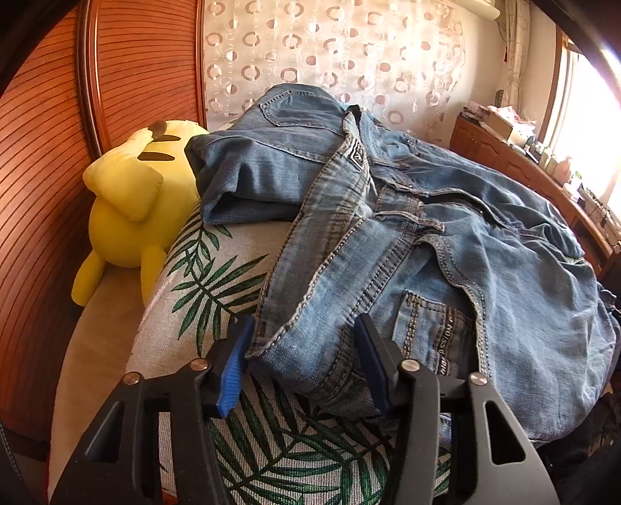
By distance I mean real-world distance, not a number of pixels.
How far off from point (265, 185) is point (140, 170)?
31.6 cm

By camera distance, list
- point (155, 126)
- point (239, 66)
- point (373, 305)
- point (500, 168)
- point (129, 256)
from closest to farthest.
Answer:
point (373, 305), point (129, 256), point (155, 126), point (500, 168), point (239, 66)

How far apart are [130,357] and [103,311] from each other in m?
0.35

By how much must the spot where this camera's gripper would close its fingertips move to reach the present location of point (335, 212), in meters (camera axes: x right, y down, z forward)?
(0.021, -0.068, 0.028)

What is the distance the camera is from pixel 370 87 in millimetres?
1564

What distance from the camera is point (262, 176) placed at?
161mm

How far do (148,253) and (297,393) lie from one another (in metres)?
0.36

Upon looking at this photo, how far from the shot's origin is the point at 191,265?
15.2 centimetres

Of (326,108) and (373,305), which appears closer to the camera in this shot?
(373,305)

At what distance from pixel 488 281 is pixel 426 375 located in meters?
0.12

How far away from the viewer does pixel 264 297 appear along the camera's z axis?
117mm

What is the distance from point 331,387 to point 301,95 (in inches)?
14.62

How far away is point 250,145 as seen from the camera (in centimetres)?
15.4

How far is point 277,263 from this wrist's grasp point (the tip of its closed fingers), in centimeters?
3.7

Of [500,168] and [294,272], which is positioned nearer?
[294,272]

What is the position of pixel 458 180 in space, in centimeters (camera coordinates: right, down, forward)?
(19.1, -10.1, 24.1)

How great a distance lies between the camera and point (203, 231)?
6.94 inches

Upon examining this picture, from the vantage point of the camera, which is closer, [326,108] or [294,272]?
[294,272]

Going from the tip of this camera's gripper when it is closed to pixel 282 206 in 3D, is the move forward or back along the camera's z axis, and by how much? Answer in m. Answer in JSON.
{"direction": "forward", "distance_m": 0.047}

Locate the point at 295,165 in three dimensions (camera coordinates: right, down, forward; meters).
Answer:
(-0.007, -0.074, 0.175)

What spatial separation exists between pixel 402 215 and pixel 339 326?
10.3cm

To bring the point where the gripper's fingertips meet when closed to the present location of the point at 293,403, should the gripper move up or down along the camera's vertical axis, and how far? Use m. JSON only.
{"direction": "down", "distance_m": 0.033}

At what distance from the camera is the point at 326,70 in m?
1.47

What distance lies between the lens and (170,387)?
64mm

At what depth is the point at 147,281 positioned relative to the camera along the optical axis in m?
0.33

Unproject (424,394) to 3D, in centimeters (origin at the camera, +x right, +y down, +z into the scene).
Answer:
(3.6, 4.1, 5.9)

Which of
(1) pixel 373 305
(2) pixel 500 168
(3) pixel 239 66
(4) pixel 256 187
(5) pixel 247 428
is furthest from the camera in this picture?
(3) pixel 239 66
